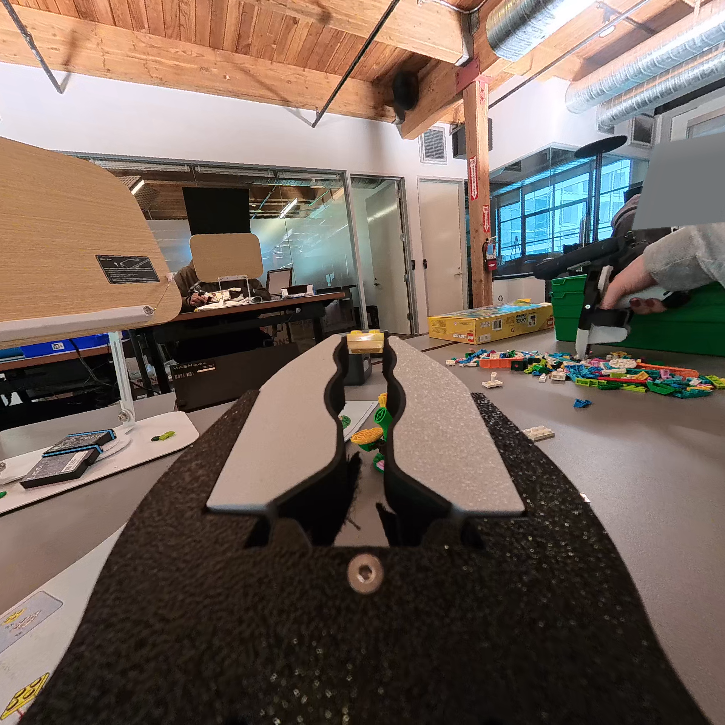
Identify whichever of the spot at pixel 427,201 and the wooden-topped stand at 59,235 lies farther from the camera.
spot at pixel 427,201
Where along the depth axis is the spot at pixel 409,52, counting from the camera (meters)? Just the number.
3.483
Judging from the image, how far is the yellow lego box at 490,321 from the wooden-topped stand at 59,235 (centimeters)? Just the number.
74.7
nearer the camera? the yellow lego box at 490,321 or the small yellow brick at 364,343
small yellow brick
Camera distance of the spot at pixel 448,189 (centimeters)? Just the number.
497.0
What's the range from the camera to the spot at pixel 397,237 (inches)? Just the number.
190.2
